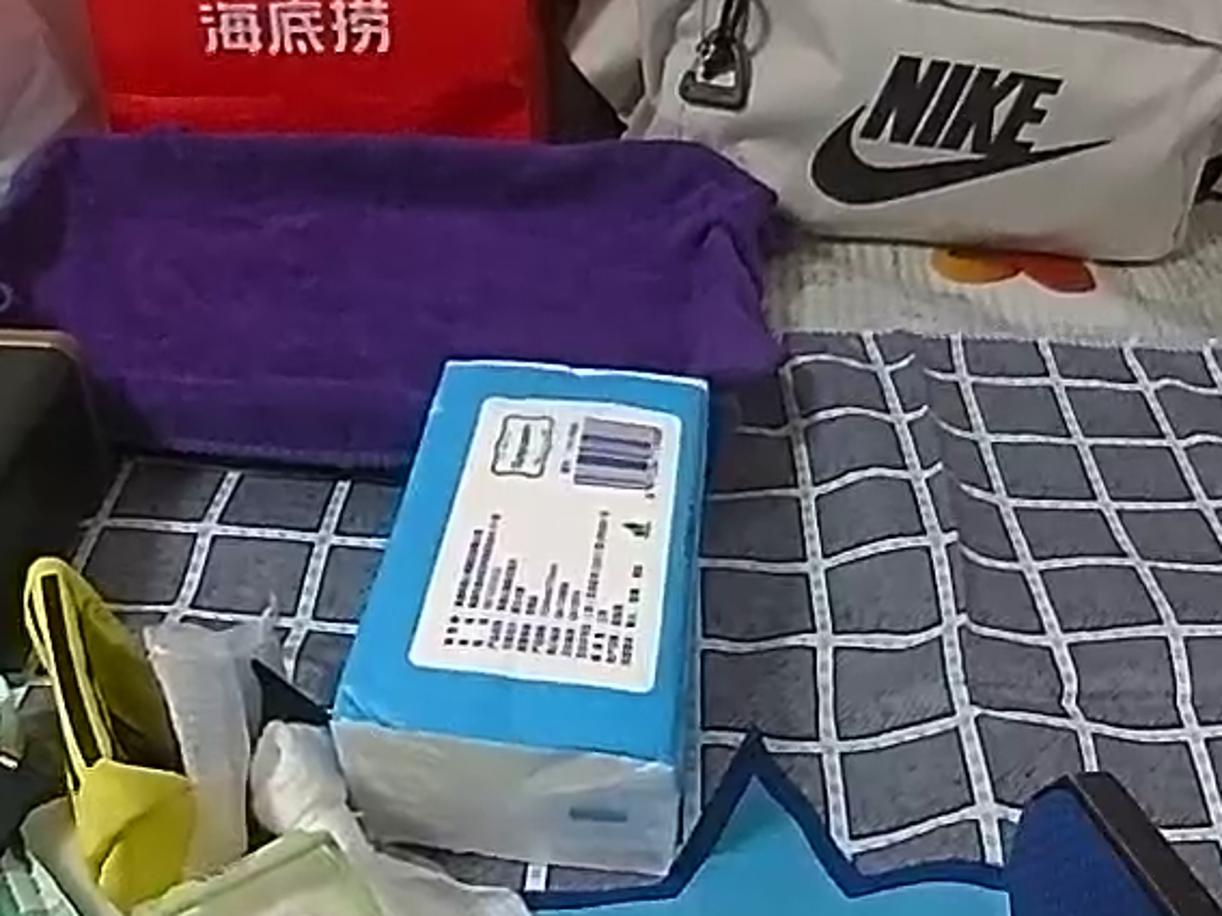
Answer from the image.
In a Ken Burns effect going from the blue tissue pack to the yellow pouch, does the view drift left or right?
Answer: Left
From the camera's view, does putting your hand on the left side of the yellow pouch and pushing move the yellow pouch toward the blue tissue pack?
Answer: Yes
